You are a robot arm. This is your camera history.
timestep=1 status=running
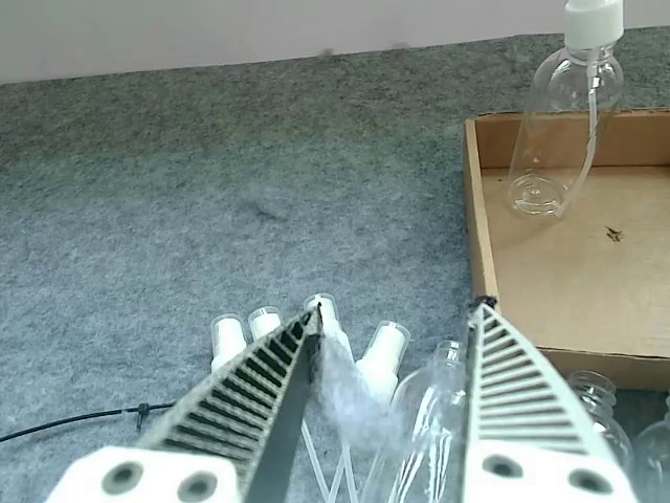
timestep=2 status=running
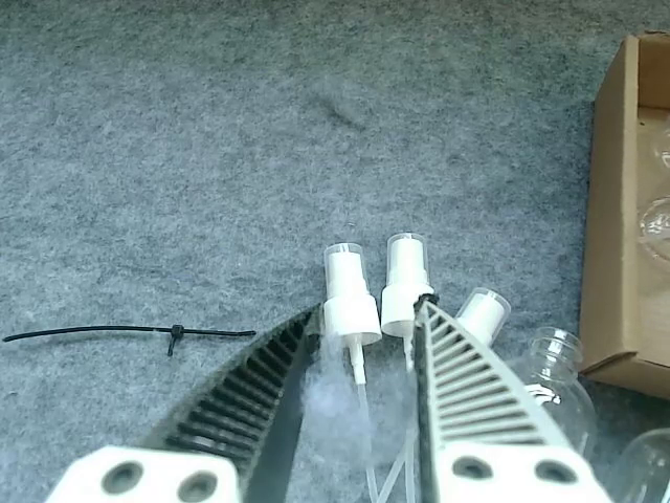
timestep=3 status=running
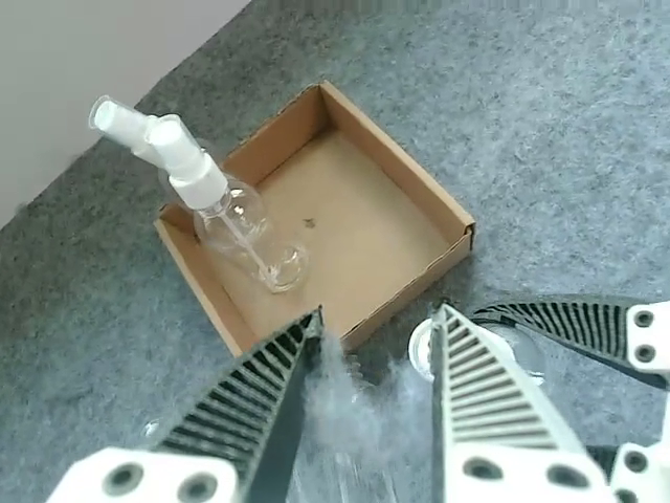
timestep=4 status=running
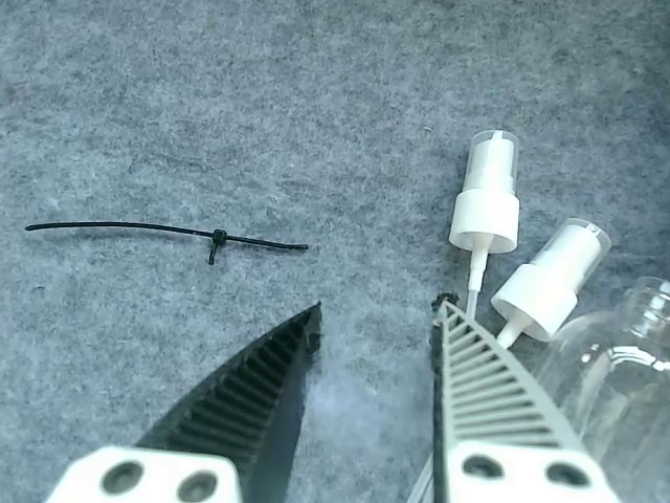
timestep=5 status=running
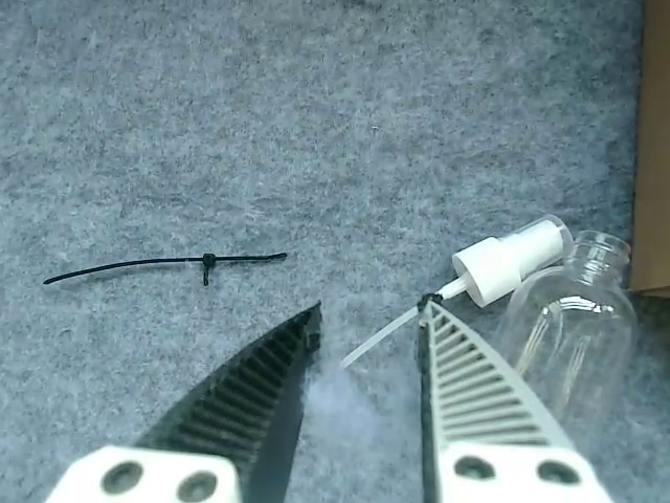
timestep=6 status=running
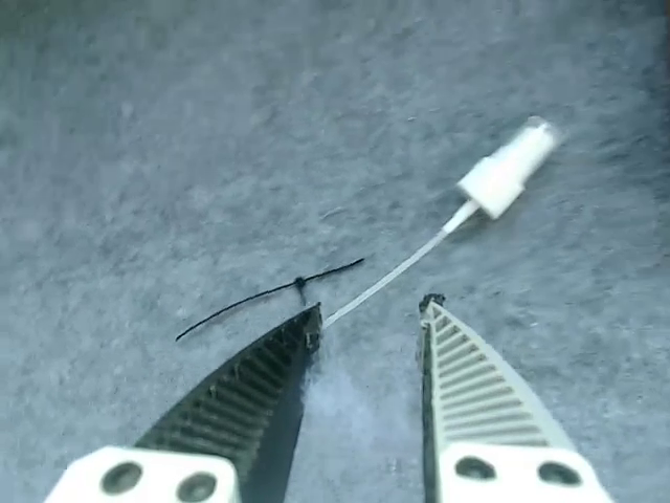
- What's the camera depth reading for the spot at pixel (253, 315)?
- 9.8 inches
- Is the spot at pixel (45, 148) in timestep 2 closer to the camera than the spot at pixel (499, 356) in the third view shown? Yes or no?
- no
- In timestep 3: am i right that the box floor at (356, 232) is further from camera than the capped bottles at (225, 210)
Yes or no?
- yes
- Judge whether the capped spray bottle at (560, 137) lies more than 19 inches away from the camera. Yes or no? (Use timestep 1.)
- no
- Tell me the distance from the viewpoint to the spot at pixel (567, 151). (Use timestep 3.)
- 11.9 inches
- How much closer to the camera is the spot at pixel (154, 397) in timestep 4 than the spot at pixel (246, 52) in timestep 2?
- 4.1 inches
